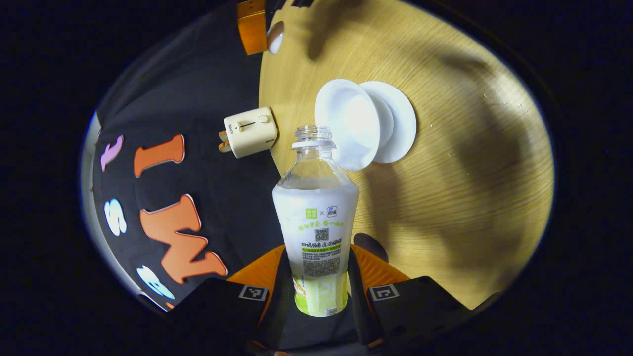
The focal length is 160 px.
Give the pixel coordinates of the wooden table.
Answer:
(470, 173)

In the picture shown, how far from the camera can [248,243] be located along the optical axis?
1.603 ft

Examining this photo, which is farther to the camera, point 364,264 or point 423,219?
point 423,219

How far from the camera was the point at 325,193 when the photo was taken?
85mm

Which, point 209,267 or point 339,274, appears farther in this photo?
point 209,267

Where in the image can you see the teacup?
(348, 123)

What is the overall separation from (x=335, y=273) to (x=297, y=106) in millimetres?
350

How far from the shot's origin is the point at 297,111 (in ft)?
1.081

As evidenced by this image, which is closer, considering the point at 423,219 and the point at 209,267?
the point at 423,219

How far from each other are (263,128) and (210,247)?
0.499m

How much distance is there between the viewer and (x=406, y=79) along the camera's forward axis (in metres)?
0.105

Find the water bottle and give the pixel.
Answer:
(316, 222)

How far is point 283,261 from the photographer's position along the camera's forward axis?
0.106 meters

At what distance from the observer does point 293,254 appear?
0.099 metres

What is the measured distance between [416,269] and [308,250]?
0.731 ft

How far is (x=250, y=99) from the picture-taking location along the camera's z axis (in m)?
0.619

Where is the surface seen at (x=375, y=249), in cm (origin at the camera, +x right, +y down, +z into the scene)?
(10.3, 13.7, 24.1)

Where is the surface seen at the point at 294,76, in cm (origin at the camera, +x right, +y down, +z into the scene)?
(-5.0, -26.2, 27.6)

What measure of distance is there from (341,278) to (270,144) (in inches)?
20.75

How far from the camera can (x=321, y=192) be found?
0.085m
